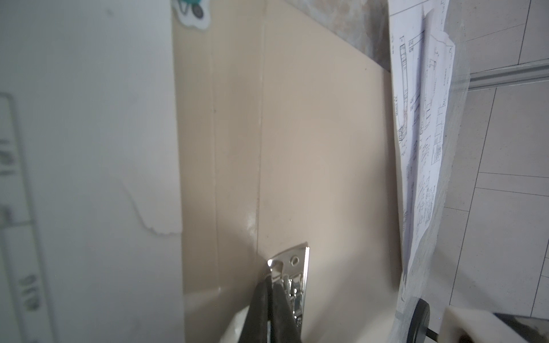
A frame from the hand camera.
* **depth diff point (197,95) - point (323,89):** -1.6 in
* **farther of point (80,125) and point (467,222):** point (467,222)
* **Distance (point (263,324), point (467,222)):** 26.8 in
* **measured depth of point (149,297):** 2.5 in
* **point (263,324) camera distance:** 2.6 in
